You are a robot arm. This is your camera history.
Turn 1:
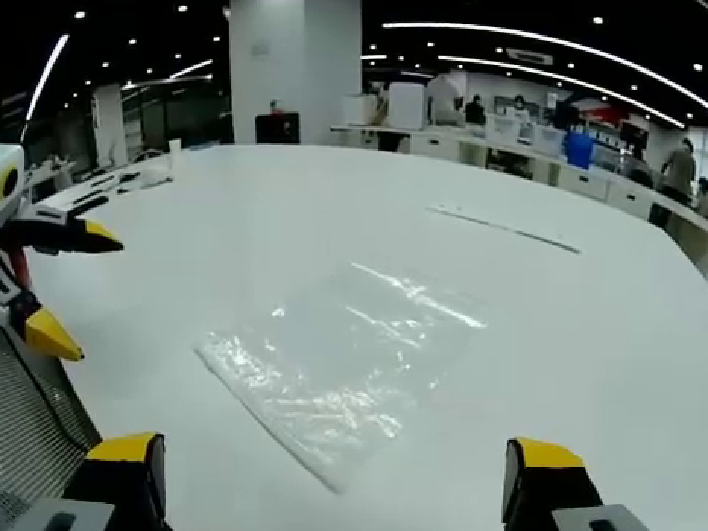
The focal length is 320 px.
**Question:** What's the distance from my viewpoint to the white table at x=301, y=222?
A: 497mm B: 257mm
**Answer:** A

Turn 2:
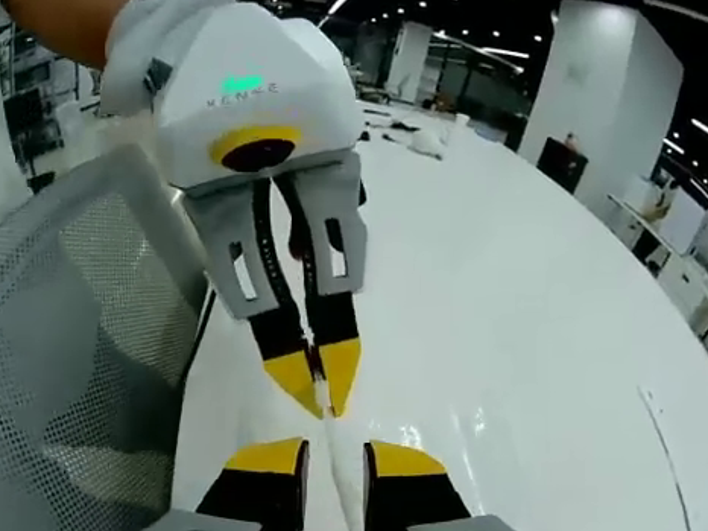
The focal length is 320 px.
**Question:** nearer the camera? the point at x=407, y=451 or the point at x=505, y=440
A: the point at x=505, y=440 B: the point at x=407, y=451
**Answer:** B

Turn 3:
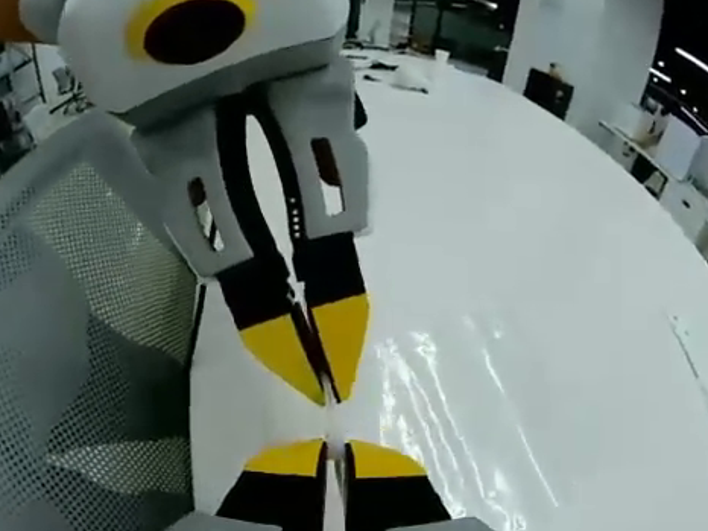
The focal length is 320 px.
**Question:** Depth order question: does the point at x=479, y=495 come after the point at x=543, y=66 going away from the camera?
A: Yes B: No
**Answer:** B

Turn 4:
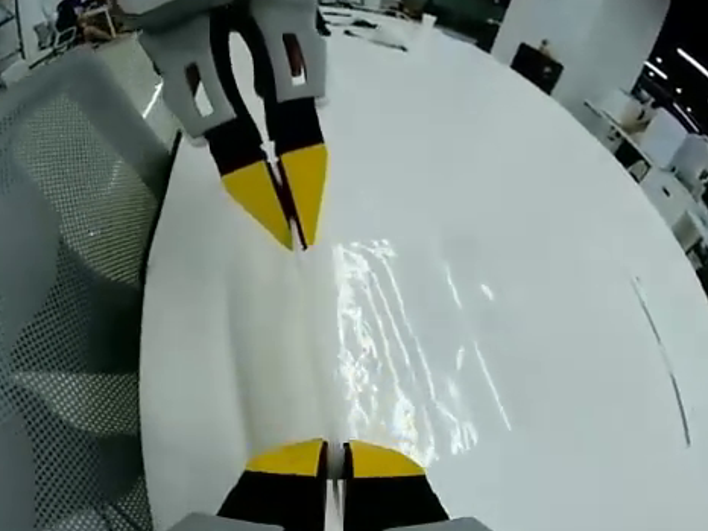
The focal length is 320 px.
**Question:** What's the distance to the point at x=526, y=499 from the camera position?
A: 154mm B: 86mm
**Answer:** A

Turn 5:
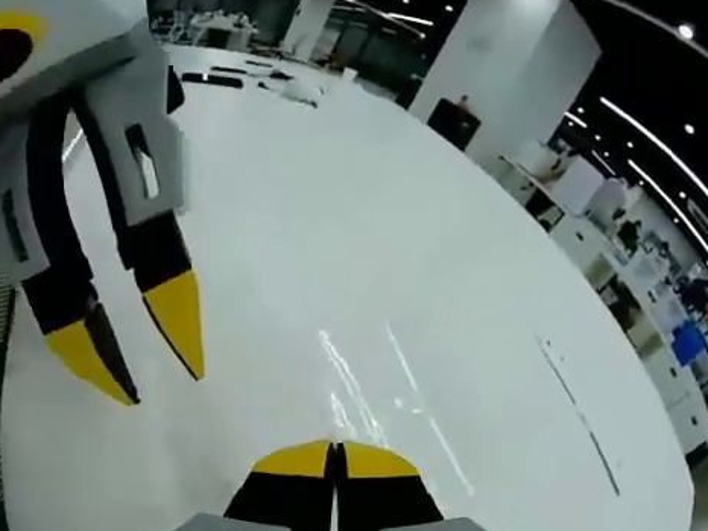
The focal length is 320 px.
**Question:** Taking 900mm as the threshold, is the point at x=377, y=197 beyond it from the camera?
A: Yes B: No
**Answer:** B

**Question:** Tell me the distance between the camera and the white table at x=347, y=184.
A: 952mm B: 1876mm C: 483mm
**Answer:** C

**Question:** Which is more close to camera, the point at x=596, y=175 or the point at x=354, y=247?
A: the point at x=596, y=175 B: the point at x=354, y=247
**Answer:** B

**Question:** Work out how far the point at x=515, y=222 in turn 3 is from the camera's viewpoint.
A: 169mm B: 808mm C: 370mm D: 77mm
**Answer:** C

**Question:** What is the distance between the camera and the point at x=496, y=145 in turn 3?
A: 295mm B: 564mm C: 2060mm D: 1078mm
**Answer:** B

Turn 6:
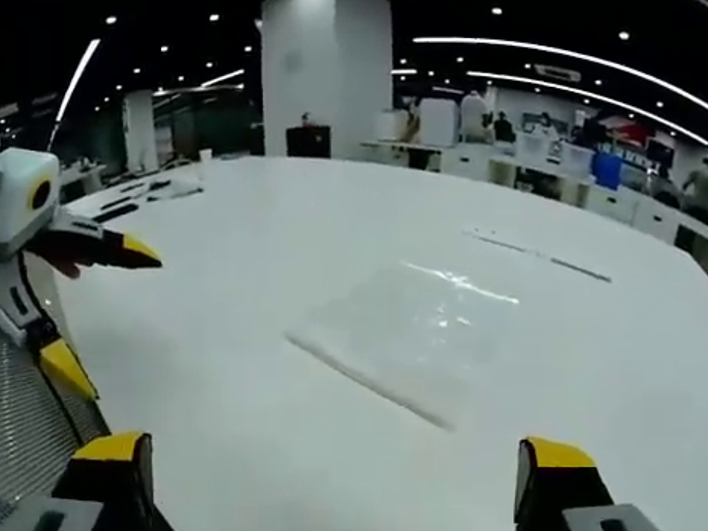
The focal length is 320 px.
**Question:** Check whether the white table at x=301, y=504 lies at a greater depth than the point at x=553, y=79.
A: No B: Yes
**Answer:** A

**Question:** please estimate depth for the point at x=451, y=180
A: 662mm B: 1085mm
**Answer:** B

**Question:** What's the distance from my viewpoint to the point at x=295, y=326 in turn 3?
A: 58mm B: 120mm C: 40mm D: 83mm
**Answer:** B

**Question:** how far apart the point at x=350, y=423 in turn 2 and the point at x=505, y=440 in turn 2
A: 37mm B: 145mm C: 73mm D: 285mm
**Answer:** B

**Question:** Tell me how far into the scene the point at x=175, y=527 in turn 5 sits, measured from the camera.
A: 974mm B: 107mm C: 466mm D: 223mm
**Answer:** B

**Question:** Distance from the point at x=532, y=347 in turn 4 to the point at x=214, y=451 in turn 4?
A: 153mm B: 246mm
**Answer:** B

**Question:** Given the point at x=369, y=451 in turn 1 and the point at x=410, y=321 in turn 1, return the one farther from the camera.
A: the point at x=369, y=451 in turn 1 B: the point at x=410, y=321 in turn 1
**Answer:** B

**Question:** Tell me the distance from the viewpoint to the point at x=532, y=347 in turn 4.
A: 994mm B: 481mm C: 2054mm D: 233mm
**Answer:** D

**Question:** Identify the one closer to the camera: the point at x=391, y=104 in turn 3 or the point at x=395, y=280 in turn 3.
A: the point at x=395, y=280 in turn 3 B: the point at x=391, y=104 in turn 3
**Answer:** A

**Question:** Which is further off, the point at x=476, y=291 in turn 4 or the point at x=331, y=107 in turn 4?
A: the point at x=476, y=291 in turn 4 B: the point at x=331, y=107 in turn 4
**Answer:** B

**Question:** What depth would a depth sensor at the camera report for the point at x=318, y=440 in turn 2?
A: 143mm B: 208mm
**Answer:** B

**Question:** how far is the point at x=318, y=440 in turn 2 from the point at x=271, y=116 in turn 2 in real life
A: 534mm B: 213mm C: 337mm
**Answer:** B

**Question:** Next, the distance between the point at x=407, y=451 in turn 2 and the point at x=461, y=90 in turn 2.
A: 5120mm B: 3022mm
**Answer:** A

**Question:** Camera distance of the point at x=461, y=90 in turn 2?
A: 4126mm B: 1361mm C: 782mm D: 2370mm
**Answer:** A

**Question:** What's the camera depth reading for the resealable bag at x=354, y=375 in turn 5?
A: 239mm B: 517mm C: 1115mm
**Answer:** A

